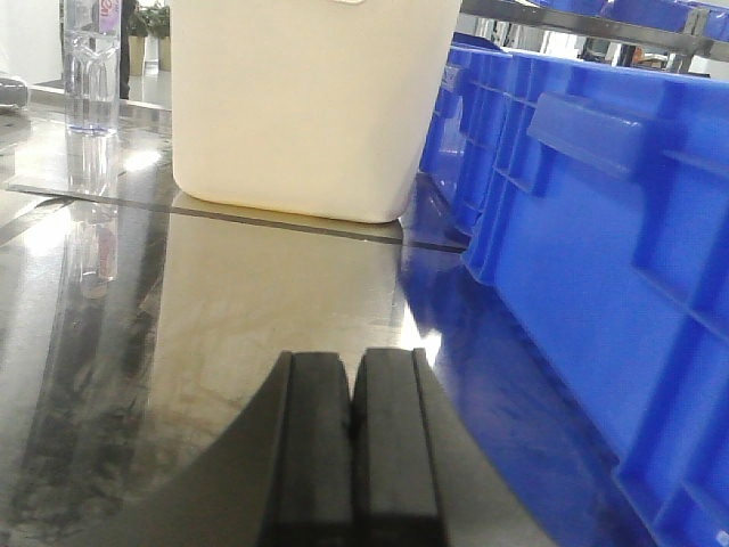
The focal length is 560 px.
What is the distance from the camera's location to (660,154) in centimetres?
22.8

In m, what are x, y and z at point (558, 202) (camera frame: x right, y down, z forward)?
(0.116, -0.025, 0.321)

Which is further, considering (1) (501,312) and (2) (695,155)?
(1) (501,312)

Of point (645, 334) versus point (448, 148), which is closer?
point (645, 334)

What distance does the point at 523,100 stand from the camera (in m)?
0.365

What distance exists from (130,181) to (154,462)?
0.366m

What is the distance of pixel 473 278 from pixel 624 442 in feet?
0.656

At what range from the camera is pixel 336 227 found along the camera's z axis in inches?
19.68

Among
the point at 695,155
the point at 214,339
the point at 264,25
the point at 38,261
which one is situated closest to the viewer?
the point at 695,155

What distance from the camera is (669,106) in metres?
0.231

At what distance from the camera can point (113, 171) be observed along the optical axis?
0.549 meters

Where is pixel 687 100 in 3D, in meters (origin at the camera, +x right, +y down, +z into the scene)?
(0.130, -0.056, 0.221)

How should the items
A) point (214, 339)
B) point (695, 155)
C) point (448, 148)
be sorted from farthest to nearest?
point (448, 148) → point (214, 339) → point (695, 155)

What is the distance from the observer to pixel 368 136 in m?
0.477

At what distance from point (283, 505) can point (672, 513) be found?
0.192 metres

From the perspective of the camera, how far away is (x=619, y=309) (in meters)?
0.257

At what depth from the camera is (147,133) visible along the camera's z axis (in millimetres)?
722

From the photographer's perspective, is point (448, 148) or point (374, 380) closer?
point (374, 380)

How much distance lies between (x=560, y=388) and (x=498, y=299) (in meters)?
0.108

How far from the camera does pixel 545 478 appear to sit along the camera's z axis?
24.1cm

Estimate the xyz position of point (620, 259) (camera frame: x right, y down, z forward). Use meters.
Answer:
(0.121, 0.006, 0.258)

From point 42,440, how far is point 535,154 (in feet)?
0.986

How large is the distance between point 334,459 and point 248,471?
0.013 metres
